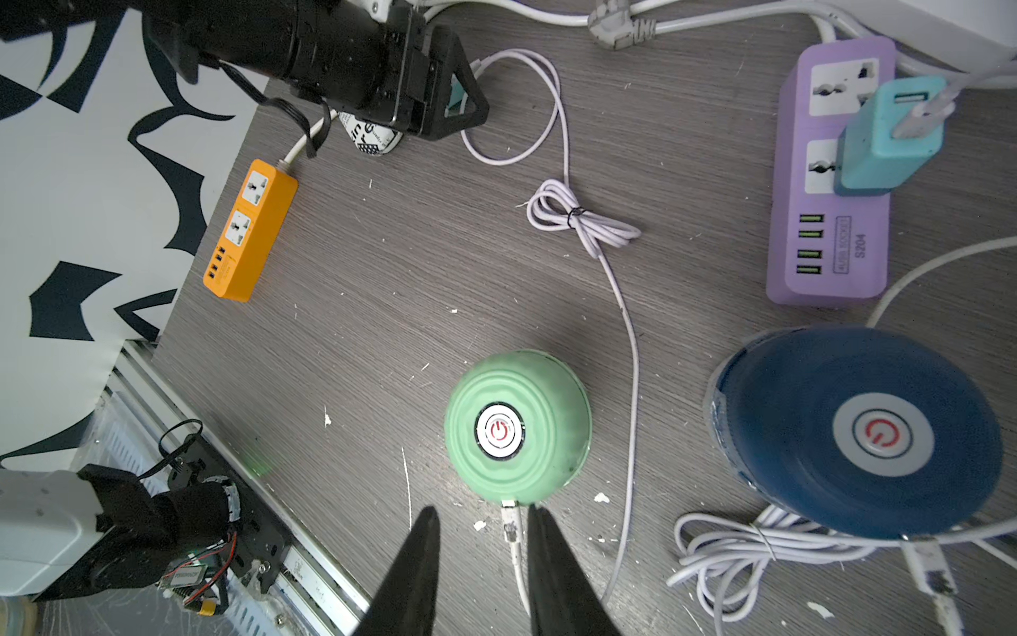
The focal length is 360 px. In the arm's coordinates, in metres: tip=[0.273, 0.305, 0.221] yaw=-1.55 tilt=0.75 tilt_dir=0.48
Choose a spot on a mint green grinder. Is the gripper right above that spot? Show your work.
Mint green grinder: pixel (517, 418)
Spot straight below the gripper: (565, 461)
Offset right in the image ≈ -0.025 m
Offset up in the image ≈ 0.021 m
Image right, in the arm's axes = (cos(yaw), sin(yaw)) = (cos(-1.55), sin(-1.55)) = (0.021, -1.000)
Image up, in the arm's axes = (-sin(yaw), cos(yaw)) = (1.000, 0.021)
Move = offset right × image right + offset up × image up = -0.025 × (0.021, -1.000) + 0.021 × (1.000, 0.021) = (0.020, 0.025) m
Goal = tip + move = (0.273, 0.305) + (0.020, 0.025) = (0.293, 0.330) m
Distance to move = √(0.020² + 0.025²) = 0.032 m
Lined up (within 0.02 m)? 0.032 ≥ 0.02, so no
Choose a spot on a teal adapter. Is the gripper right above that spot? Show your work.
Teal adapter: pixel (881, 160)
Spot straight below the gripper: (565, 461)
Offset right in the image ≈ 0.161 m
Offset up in the image ≈ 0.145 m
Image right, in the arm's axes = (cos(yaw), sin(yaw)) = (cos(-1.55), sin(-1.55)) = (0.021, -1.000)
Image up, in the arm's axes = (-sin(yaw), cos(yaw)) = (1.000, 0.021)
Move = offset right × image right + offset up × image up = 0.161 × (0.021, -1.000) + 0.145 × (1.000, 0.021) = (0.148, -0.158) m
Goal = tip + move = (0.273, 0.305) + (0.148, -0.158) = (0.421, 0.147) m
Distance to move = √(0.148² + (-0.158)²) = 0.216 m
Lined up (within 0.02 m)? 0.216 ≥ 0.02, so no
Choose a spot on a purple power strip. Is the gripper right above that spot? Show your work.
Purple power strip: pixel (828, 230)
Spot straight below the gripper: (565, 461)
Offset right in the image ≈ 0.152 m
Offset up in the image ≈ 0.127 m
Image right, in the arm's axes = (cos(yaw), sin(yaw)) = (cos(-1.55), sin(-1.55)) = (0.021, -1.000)
Image up, in the arm's axes = (-sin(yaw), cos(yaw)) = (1.000, 0.021)
Move = offset right × image right + offset up × image up = 0.152 × (0.021, -1.000) + 0.127 × (1.000, 0.021) = (0.130, -0.149) m
Goal = tip + move = (0.273, 0.305) + (0.130, -0.149) = (0.403, 0.156) m
Distance to move = √(0.130² + (-0.149)²) = 0.198 m
Lined up (within 0.02 m)? 0.198 ≥ 0.02, so no
